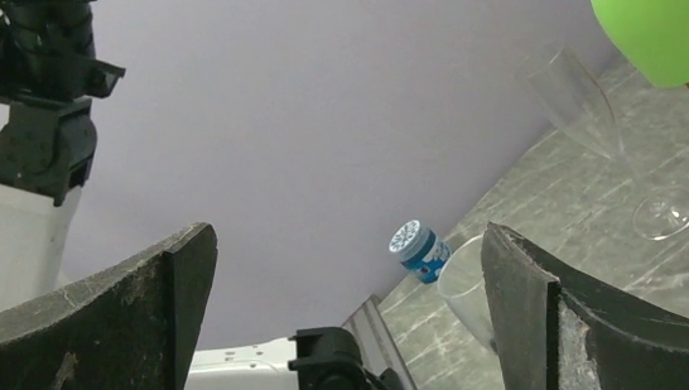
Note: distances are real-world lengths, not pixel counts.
The vector from the spot at <472, 350> to the spot at <1, 85> has a length of 51.4 cm.
The range from the camera to the spot at <472, 350> is 60.8 cm.
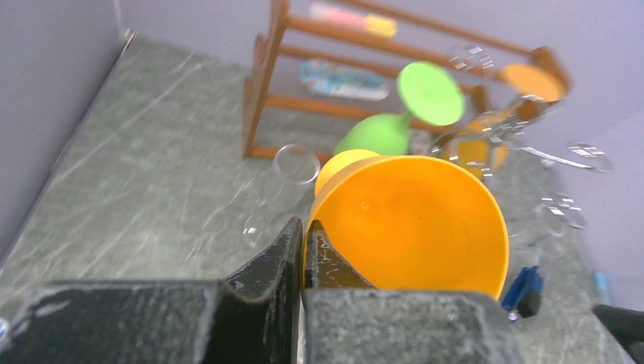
The vector from the spot at <540, 274> to the spot at <167, 189> has a length of 73.8 cm.
The range from the camera to the spot at <167, 189> is 53.3 cm.
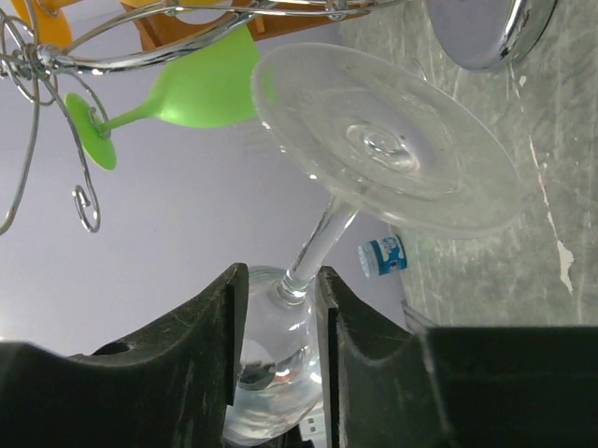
The vector from the spot at <560, 425> to the spot at <49, 285> has a length of 94.3 cm.
The range from the camera to the spot at <572, 245> is 26.7 cm.
